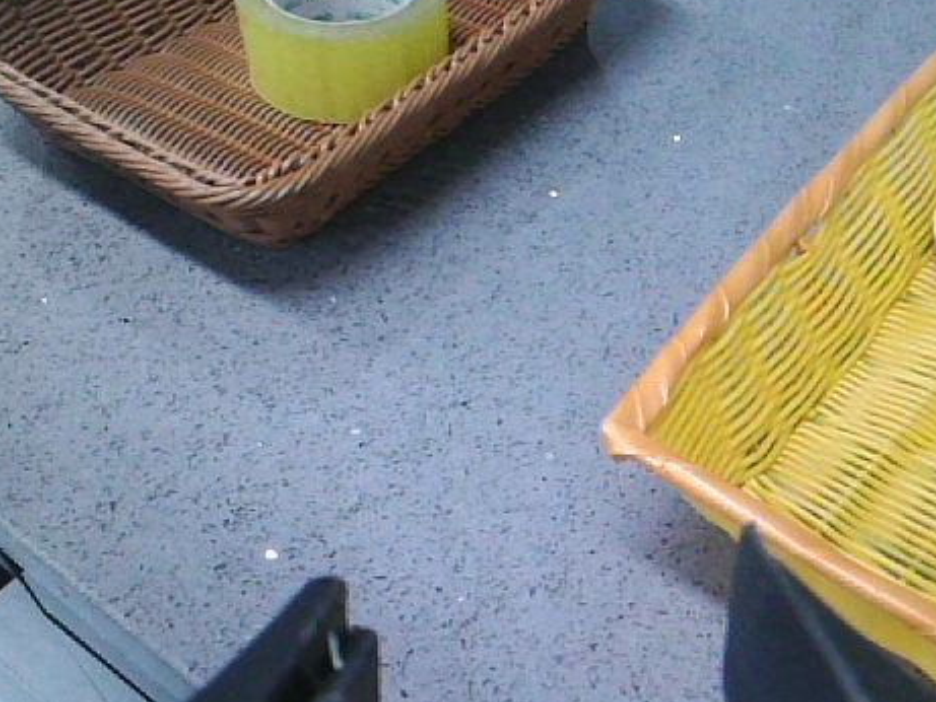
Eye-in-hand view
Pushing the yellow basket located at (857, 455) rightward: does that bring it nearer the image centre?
No
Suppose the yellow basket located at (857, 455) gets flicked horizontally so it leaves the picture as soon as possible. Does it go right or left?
Right
